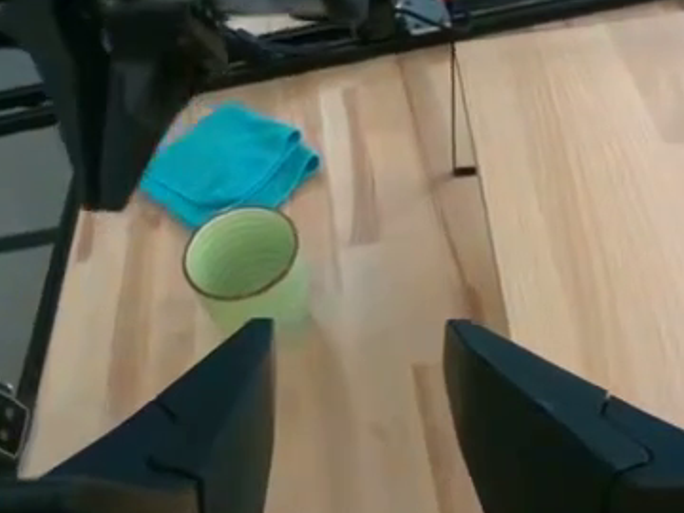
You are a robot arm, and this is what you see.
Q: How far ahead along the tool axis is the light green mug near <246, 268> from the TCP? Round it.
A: 35 cm
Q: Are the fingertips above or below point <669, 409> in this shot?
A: Above
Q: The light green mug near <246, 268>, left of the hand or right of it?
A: Left
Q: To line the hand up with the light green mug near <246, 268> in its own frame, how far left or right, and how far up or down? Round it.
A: 7 cm left, then 13 cm down
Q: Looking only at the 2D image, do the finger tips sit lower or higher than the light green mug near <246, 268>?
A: Lower
